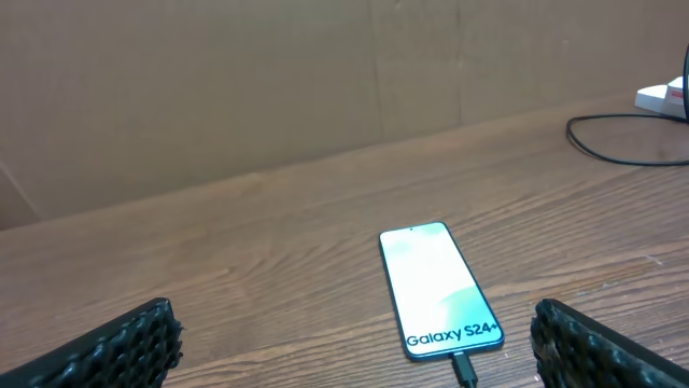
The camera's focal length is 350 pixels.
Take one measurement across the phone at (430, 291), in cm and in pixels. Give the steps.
Physical size ~ 7.7 cm
Edges: (393, 301), (476, 281)
Size in the image = sqrt((476 - 393)**2 + (301 - 281)**2) = 85 px
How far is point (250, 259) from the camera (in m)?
0.410
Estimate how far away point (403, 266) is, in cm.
34.3
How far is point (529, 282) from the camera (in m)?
0.310
